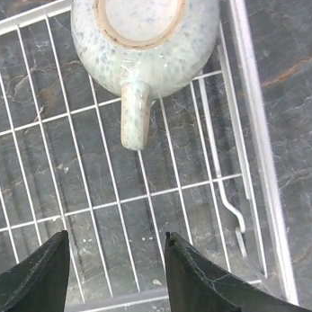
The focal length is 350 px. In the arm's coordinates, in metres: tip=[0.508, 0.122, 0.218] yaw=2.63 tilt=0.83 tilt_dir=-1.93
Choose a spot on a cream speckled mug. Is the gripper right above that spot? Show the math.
Cream speckled mug: at (143, 27)
Spot straight below the gripper: (149, 207)
Error right in the picture ~ 0.006 m
Error up in the picture ~ 0.114 m
Picture right, in the arm's axes = (cos(yaw), sin(yaw)) = (cos(2.63), sin(2.63)) = (-0.872, 0.490)
Picture up, in the arm's axes = (-sin(yaw), cos(yaw)) = (-0.490, -0.872)
Move = error right * picture right + error up * picture up = 0.006 * (-0.872, 0.490) + 0.114 * (-0.490, -0.872) = (-0.061, -0.096) m
Goal = tip + move = (0.508, 0.122) + (-0.061, -0.096) = (0.447, 0.026) m
Length of the move = sqrt((-0.061)**2 + (-0.096)**2) = 0.114 m
Lined up (within 0.02 m)? 0.114 >= 0.02, so no
